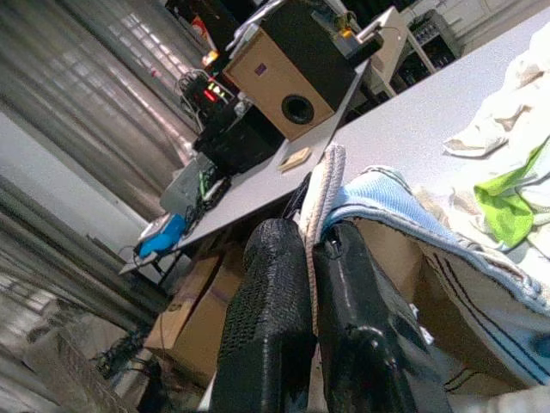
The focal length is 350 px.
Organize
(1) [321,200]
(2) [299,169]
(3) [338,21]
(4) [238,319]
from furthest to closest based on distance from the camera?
(3) [338,21] → (2) [299,169] → (1) [321,200] → (4) [238,319]

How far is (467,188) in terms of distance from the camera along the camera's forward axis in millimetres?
375

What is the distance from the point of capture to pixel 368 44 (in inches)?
49.47

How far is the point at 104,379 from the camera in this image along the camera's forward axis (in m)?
0.990

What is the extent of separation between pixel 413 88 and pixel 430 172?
35.1 cm

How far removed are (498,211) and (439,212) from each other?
0.260ft

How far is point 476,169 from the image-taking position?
44.8 centimetres

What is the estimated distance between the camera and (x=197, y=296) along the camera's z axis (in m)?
1.190

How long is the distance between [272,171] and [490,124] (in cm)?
73.1

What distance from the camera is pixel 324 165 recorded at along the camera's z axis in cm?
9.2

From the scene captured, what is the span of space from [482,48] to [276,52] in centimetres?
53.4

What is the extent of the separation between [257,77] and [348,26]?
1.723 feet

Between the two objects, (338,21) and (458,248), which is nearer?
(458,248)

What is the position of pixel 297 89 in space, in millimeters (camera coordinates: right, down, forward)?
(62, -364, 1069)

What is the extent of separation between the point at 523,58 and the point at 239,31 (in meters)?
0.829

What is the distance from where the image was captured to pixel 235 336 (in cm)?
6.2

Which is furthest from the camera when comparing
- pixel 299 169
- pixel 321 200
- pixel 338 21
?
pixel 338 21

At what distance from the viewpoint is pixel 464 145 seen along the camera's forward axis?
48.0 centimetres

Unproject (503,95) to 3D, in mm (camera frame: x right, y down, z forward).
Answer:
(322, -161, 492)

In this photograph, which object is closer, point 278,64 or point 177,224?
point 278,64

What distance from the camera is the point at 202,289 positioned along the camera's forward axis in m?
1.213

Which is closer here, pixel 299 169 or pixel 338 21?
pixel 299 169

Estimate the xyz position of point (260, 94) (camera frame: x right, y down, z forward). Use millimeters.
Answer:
(-54, -371, 1130)
